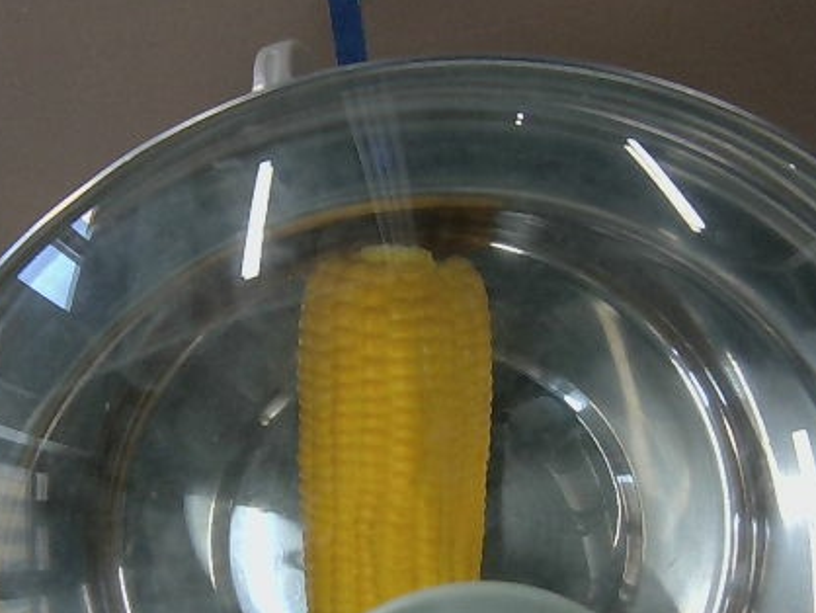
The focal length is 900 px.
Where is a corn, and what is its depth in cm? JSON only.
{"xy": [393, 323], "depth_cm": 21.9}
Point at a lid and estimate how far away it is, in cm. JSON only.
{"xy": [762, 424], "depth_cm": 24.9}
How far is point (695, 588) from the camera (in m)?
0.282
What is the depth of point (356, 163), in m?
0.195
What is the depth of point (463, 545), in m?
0.238
